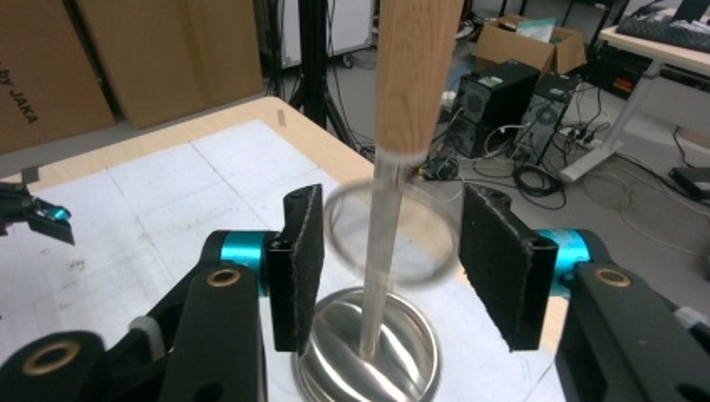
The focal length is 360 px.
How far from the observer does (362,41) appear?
2570 mm

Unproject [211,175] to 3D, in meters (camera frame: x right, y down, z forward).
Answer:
(-0.216, -0.041, 0.554)

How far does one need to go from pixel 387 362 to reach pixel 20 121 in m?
1.954

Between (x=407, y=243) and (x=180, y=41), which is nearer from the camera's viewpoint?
(x=407, y=243)

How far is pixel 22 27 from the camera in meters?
1.397

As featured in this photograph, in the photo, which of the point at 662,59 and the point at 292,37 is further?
the point at 292,37

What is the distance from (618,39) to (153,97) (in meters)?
1.935

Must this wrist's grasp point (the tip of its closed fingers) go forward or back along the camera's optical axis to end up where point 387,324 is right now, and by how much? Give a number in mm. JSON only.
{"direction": "forward", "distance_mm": 250}

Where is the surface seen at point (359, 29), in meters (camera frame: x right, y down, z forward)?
(0.039, -1.187, 2.494)

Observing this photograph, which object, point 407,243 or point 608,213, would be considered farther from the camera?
point 608,213

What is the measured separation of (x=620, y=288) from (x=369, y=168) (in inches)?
21.69

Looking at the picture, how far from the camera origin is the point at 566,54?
231.6 cm

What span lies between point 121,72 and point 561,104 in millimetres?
1906

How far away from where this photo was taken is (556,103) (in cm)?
149.8

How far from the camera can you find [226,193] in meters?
0.525

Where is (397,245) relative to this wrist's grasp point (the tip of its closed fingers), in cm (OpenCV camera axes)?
(4.4, 4.4, 32.2)

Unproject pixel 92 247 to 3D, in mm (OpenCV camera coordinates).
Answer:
(-322, 56, 445)

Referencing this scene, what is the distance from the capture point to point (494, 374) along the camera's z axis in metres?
0.352

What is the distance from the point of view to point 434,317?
392 millimetres

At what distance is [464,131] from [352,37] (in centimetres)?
125.1

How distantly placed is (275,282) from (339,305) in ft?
1.052

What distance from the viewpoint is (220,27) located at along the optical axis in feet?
5.848

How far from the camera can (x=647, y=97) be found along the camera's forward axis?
1505 millimetres

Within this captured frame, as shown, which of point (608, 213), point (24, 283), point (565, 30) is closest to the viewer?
point (24, 283)

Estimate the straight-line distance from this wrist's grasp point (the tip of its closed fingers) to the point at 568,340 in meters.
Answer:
0.056

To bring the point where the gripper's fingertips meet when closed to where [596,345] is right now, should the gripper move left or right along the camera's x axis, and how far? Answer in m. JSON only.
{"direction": "right", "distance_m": 0.030}

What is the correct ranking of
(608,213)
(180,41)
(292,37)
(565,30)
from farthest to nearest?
(565,30)
(292,37)
(180,41)
(608,213)
